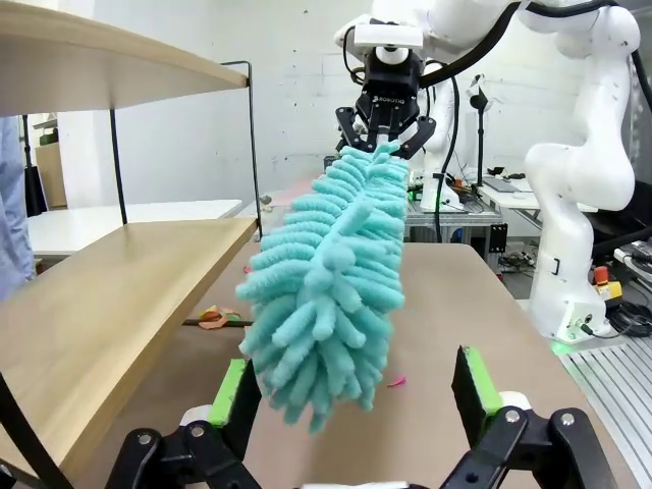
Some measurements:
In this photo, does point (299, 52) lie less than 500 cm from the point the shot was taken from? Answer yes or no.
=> Yes
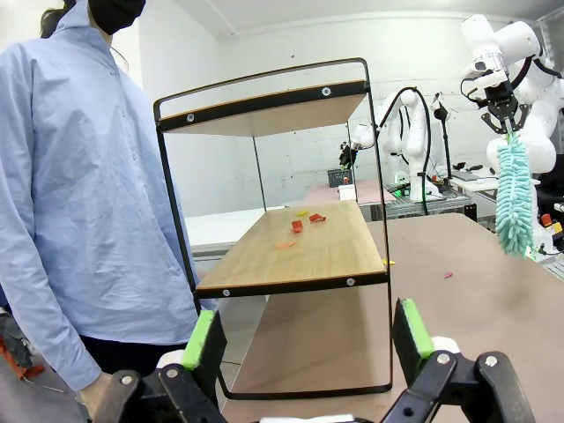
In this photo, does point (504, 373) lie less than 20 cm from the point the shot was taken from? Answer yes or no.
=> Yes
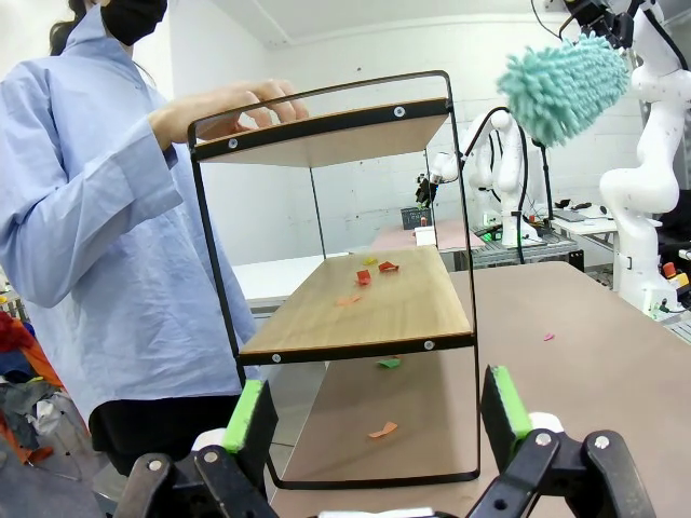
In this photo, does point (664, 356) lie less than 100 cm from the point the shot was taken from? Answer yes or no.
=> Yes
